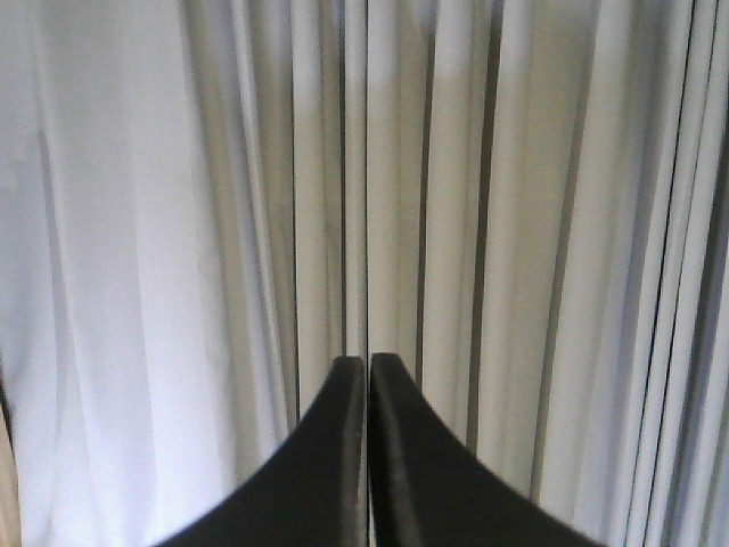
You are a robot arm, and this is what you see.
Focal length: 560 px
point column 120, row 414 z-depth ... 39.6 inches.
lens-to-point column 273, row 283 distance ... 41.5 inches.
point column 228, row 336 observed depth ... 40.1 inches.
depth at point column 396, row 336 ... 42.3 inches.
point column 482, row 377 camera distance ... 42.8 inches.
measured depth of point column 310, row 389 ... 43.7 inches.
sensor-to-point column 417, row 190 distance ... 41.6 inches.
